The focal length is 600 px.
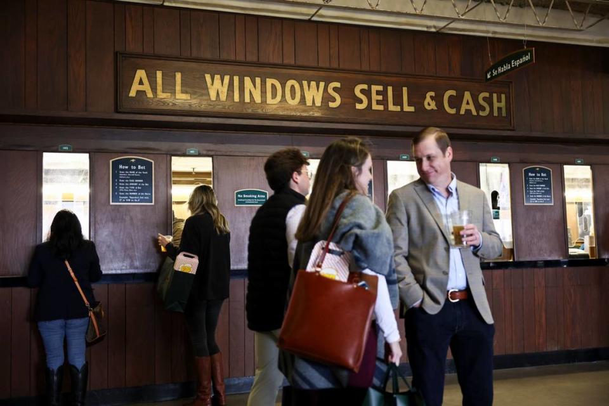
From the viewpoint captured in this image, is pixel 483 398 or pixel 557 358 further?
pixel 557 358

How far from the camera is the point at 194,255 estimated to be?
460cm

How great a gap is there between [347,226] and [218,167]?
11.7ft

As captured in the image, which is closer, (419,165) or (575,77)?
(419,165)

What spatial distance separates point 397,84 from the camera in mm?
5961

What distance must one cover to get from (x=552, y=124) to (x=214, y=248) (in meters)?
4.04

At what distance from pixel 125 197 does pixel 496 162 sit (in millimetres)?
3850

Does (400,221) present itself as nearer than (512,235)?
Yes

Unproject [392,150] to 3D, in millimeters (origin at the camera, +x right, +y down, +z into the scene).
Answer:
(901, -533, 6160)

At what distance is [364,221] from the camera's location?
2.19 meters

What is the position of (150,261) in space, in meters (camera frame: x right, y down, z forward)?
(-1.35, 0.51, 5.31)

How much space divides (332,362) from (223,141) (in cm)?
385

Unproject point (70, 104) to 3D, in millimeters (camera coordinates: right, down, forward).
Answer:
(-1944, -818, 5016)

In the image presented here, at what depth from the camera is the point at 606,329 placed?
6.64 meters

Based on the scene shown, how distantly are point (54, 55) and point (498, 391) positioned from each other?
188 inches

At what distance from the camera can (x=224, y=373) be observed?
538 cm

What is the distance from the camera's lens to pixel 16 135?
5.07m

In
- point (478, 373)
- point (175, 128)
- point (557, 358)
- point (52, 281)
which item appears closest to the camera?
point (478, 373)

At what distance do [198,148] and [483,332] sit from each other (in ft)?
11.4

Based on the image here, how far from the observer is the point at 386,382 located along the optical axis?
2188 millimetres

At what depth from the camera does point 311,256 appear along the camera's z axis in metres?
2.21

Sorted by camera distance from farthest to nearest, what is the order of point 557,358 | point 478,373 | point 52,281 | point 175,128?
point 557,358
point 175,128
point 52,281
point 478,373

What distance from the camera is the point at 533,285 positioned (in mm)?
6441
